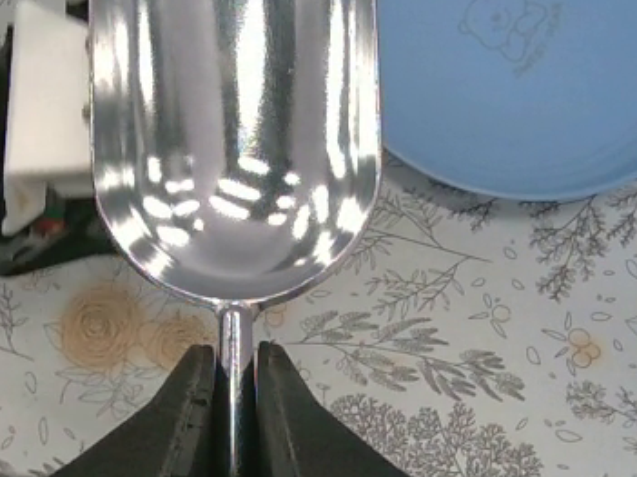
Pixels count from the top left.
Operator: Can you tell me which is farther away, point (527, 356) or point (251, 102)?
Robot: Point (527, 356)
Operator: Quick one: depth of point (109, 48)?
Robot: 13.8 centimeters
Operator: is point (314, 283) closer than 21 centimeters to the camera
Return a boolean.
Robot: True
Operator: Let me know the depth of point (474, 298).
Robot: 34.6 centimeters
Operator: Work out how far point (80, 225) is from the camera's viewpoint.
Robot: 29.6 centimeters
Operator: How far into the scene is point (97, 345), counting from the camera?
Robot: 34.2 centimeters
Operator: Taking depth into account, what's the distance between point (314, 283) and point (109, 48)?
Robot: 6.1 centimeters
